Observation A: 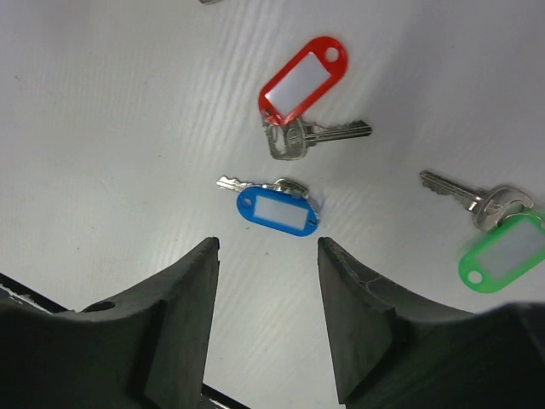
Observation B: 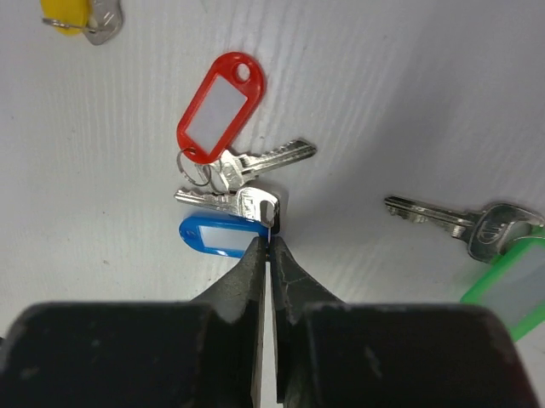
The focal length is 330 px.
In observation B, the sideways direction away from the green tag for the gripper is left.
